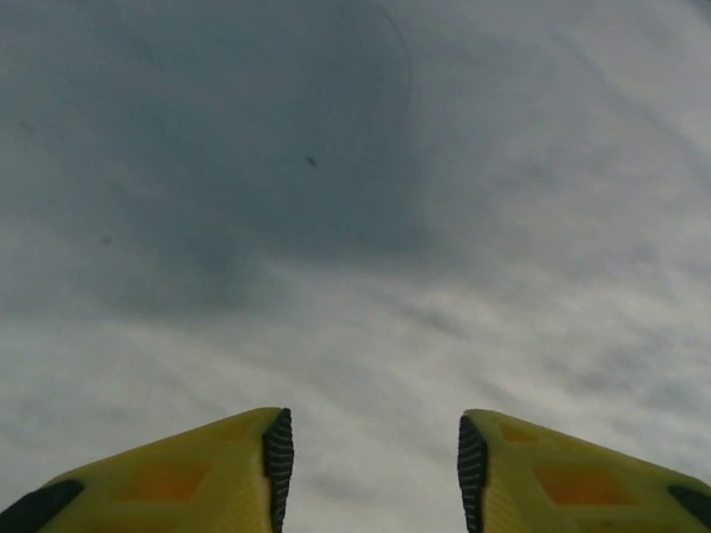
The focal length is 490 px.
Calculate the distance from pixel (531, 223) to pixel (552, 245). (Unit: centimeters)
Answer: 0.9
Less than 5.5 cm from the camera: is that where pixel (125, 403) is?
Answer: no
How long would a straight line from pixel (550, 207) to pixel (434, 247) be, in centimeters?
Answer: 3.2
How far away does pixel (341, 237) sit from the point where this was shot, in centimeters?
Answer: 11.9
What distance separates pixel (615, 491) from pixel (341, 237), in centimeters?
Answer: 7.6
